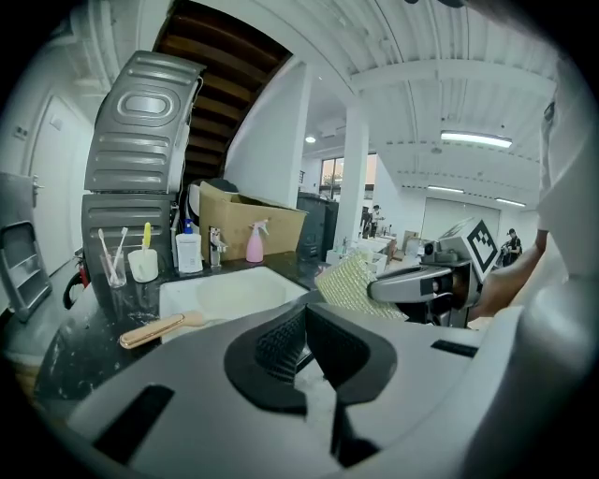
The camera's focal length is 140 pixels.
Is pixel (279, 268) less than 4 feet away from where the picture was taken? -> Yes
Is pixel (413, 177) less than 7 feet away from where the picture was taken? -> No
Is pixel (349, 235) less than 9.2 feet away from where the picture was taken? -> Yes
